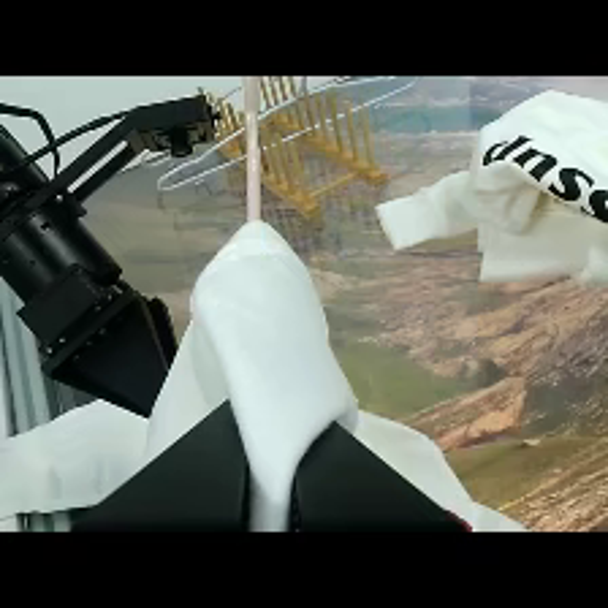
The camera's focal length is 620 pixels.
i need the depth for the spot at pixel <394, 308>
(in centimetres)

It's about 66.3 centimetres away.

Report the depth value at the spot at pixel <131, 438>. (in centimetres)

About 61.6 centimetres.

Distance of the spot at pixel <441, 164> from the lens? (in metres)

It's roughly 0.863 metres from the lens.

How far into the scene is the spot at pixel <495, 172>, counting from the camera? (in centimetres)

Around 60.4 centimetres.

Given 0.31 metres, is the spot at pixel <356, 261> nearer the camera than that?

no

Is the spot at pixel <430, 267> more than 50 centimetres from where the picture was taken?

yes

